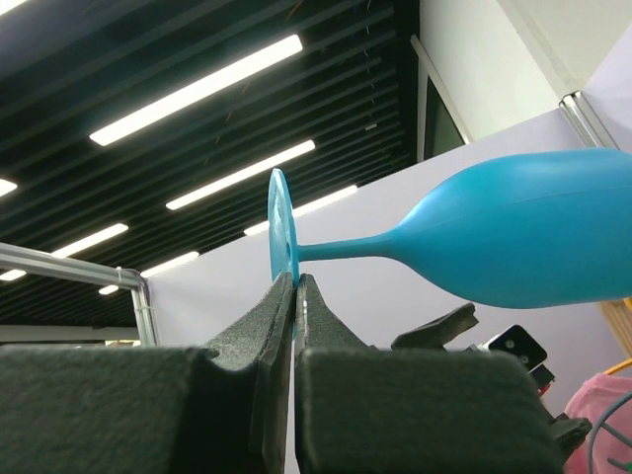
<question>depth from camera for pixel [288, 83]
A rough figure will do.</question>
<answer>2083mm</answer>
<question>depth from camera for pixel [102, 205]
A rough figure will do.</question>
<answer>2561mm</answer>
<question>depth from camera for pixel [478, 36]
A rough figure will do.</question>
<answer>1367mm</answer>
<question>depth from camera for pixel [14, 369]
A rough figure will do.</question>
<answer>32mm</answer>
